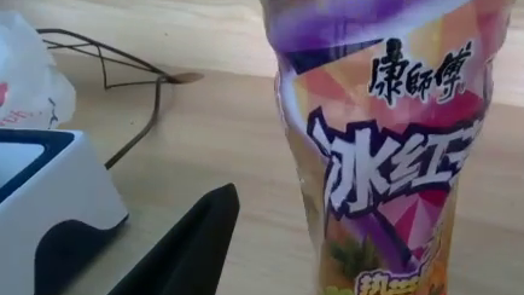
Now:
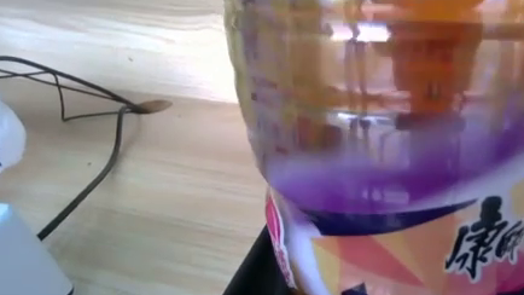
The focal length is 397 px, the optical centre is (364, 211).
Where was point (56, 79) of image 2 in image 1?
[99, 51]
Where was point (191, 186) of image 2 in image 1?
[223, 142]
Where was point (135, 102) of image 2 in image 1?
[170, 73]
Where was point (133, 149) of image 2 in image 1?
[170, 113]
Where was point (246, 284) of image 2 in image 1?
on the gripper
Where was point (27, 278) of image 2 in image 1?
[94, 197]
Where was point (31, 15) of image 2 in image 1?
out of view
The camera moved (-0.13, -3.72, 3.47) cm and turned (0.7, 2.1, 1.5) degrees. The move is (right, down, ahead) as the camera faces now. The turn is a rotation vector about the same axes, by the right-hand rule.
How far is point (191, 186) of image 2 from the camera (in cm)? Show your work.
Match in image 1: (223, 142)
Lens distortion: small
Corrected for the turn = (223, 142) rotated by (-0.7, -2.1, -1.5) degrees = (205, 150)
Parallax in y = 150 − 186 = -36 px
Pixels from centre = 150 − 211 = -61 px
Depth = (focal length × move down − pixels from centre × move ahead) / parallax = (397 × (-3.72) − (-61) × 3.47) / (-36) = (-1476.84 − (-211.67)) / (-36) = -1265.17 / (-36) = 35.1 cm
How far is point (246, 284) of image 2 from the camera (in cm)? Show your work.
Match in image 1: it moves with the camera, so can't triangulate
Depth ≈ 8.8 cm
